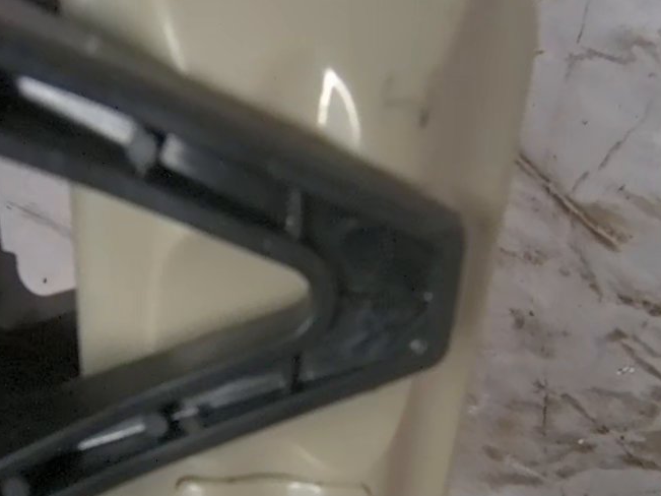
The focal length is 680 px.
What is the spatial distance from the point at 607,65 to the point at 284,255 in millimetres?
244

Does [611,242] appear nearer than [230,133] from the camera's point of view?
No

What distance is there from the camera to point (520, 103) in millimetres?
77

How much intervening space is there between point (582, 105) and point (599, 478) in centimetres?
12.6

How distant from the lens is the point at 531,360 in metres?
0.24

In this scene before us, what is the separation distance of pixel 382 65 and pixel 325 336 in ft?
0.08

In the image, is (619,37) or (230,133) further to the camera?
(619,37)

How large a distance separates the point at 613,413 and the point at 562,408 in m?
0.02

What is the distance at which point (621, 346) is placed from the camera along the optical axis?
24.5 cm

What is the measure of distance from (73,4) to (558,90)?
23.4cm

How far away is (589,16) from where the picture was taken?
0.928 feet

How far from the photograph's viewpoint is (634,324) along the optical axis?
24.7 cm

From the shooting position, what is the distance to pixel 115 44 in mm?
67

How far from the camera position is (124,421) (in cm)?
6.6

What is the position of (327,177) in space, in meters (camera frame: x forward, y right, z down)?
(0.063, -0.001, -0.005)

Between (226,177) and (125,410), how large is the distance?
0.02 m

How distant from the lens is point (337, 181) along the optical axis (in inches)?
2.48

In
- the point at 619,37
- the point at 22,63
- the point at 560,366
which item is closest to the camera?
the point at 22,63

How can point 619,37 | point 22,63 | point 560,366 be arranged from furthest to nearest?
1. point 619,37
2. point 560,366
3. point 22,63

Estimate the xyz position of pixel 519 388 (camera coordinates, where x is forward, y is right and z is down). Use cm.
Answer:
(24.0, 6.4, 4.7)

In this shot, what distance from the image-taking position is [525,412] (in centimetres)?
23.8

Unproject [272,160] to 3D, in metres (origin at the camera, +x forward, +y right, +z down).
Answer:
(0.062, -0.005, -0.007)
